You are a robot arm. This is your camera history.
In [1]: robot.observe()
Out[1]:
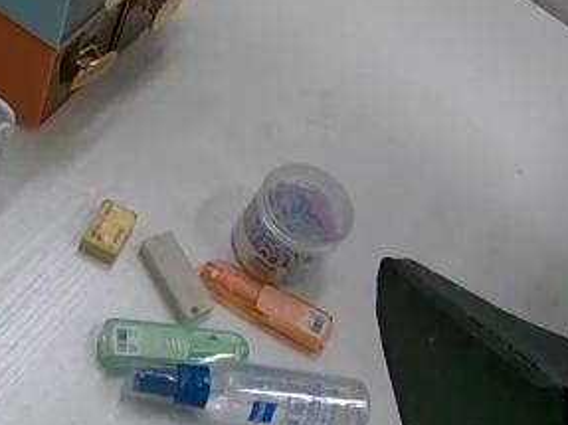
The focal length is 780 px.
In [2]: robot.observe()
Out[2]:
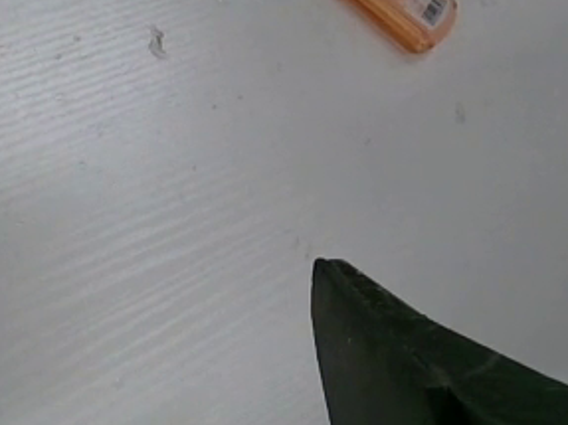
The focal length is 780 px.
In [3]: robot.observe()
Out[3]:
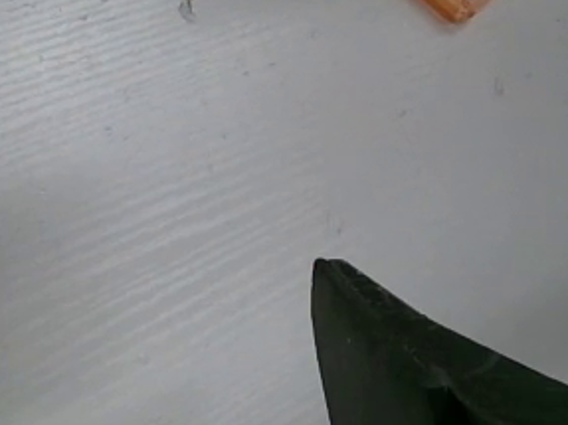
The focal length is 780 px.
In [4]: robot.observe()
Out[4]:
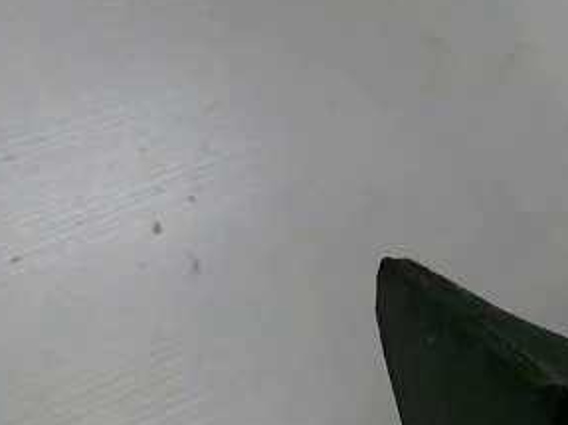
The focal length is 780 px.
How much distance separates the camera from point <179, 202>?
384 mm
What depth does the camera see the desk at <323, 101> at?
440 mm
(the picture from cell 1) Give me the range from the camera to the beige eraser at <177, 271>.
453 mm
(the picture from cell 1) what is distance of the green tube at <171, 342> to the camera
424 mm
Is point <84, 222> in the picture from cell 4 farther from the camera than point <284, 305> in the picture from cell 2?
yes
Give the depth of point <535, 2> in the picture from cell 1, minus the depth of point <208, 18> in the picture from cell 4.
367 mm
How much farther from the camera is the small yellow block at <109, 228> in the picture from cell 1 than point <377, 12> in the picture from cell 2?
157 mm
